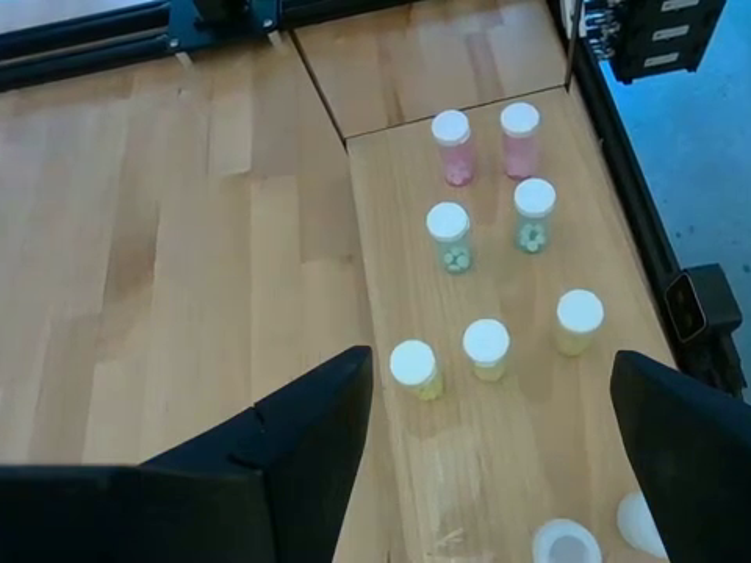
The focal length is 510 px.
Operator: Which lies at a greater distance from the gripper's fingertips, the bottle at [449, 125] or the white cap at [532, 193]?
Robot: bottle
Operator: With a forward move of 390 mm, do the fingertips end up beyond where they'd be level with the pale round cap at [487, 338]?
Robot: Yes.
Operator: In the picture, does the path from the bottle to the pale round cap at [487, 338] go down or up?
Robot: down
